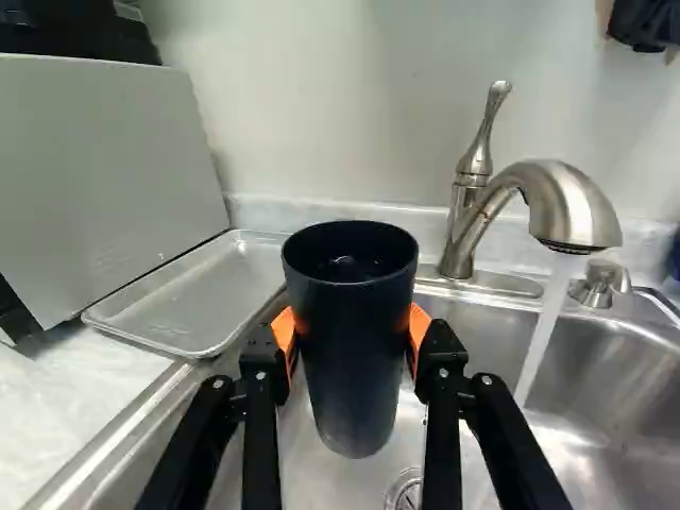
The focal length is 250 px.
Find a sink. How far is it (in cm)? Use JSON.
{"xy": [482, 329], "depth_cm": 39.2}
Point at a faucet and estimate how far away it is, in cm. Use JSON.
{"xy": [573, 211], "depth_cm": 16.5}
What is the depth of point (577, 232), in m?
0.16
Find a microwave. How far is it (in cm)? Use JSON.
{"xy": [106, 180], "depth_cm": 33.9}
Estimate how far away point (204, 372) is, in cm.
28.6
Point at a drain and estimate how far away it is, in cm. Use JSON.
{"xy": [403, 490], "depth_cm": 35.8}
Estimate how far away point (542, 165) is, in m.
0.20
